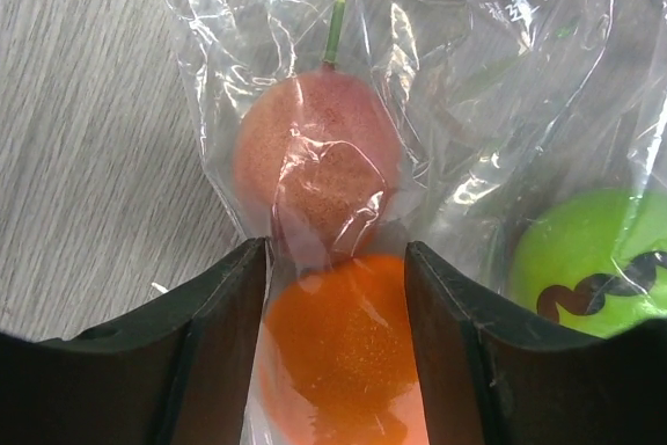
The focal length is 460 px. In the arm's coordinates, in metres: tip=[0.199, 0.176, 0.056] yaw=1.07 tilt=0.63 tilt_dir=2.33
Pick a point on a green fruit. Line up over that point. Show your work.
Green fruit: at (638, 255)
Where the gripper would land: (333, 248)
Offset right in the image ~ 0.098 m
Offset up in the image ~ -0.002 m
Image right, in the arm's axes = (cos(yaw), sin(yaw)) = (cos(1.07), sin(1.07)) = (0.480, 0.877)
Image up, in the arm's axes = (-sin(yaw), cos(yaw)) = (-0.877, 0.480)
Move = offset right * image right + offset up * image up = 0.098 * (0.480, 0.877) + (-0.002) * (-0.877, 0.480) = (0.049, 0.085) m
Goal = tip + move = (0.199, 0.176) + (0.049, 0.085) = (0.248, 0.261) m
Distance to move = sqrt(0.049**2 + 0.085**2) = 0.098 m
Lined up before the move (within 0.02 m)? 0.098 >= 0.02, so no
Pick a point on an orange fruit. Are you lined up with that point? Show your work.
Orange fruit: at (337, 363)
Where the gripper would land: (333, 248)
Offset right in the image ~ -0.003 m
Offset up in the image ~ -0.030 m
Image right, in the arm's axes = (cos(yaw), sin(yaw)) = (cos(1.07), sin(1.07)) = (0.480, 0.877)
Image up, in the arm's axes = (-sin(yaw), cos(yaw)) = (-0.877, 0.480)
Move = offset right * image right + offset up * image up = -0.003 * (0.480, 0.877) + (-0.030) * (-0.877, 0.480) = (0.025, -0.017) m
Goal = tip + move = (0.199, 0.176) + (0.025, -0.017) = (0.224, 0.159) m
Distance to move = sqrt(0.025**2 + (-0.017)**2) = 0.030 m
Lined up (within 0.02 m)? 0.030 >= 0.02, so no
